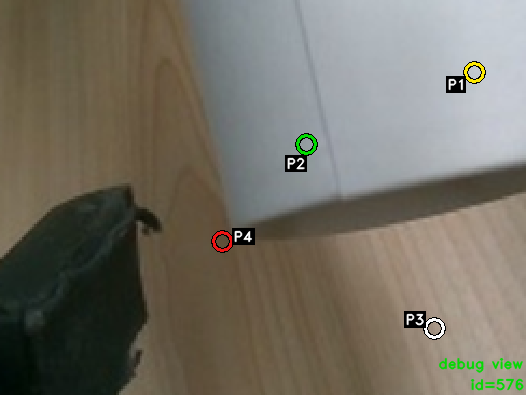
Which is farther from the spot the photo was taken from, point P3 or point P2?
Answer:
Point P3, it's more distant.
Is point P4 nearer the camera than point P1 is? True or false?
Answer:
false
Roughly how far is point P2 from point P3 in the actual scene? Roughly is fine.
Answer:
roughly 111 mm
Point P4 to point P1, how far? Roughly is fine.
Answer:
138 mm
